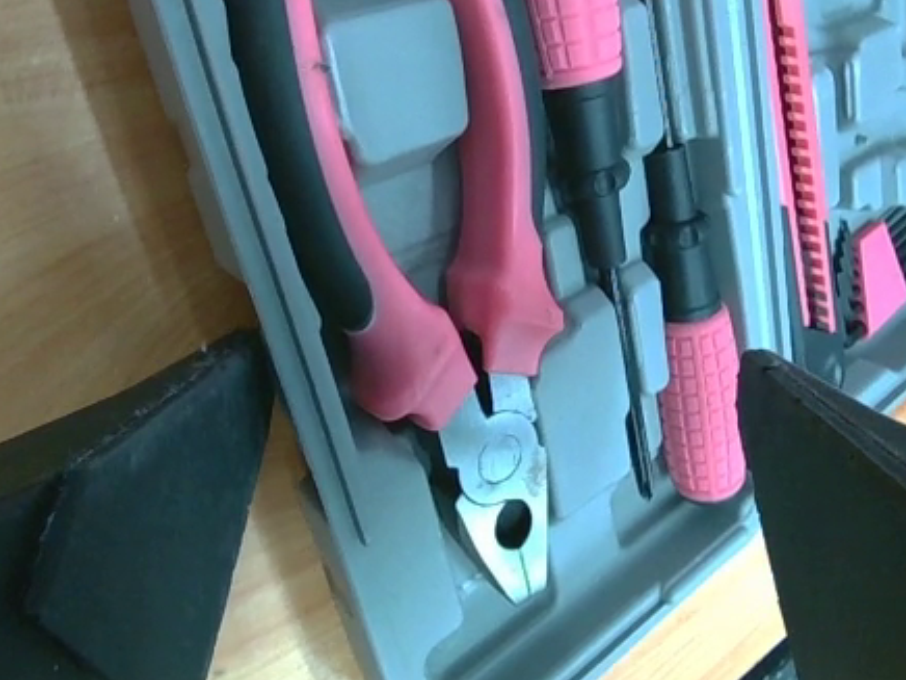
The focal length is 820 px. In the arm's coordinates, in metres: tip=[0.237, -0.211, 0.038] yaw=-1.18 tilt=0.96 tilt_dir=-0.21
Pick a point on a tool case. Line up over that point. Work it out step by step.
Tool case: at (466, 664)
Spot straight below the gripper: (485, 348)
Offset right in the picture ≈ 0.007 m (as if seen from straight overhead; perspective puts the point's pixel left of the landing spot)
Offset up in the picture ≈ -0.075 m
Picture right, in the arm's axes = (cos(yaw), sin(yaw)) = (cos(-1.18), sin(-1.18)) = (0.381, -0.925)
Picture up, in the arm's axes = (-sin(yaw), cos(yaw)) = (0.925, 0.381)
Move = offset right × picture right + offset up × picture up = 0.007 × (0.381, -0.925) + (-0.075) × (0.925, 0.381) = (-0.067, -0.035) m
Target = tip + move = (0.237, -0.211) + (-0.067, -0.035) = (0.170, -0.246) m
Length of the move = √((-0.067)² + (-0.035)²) = 0.076 m
Already lined up (within 0.02 m)? 0.076 ≥ 0.02, so no
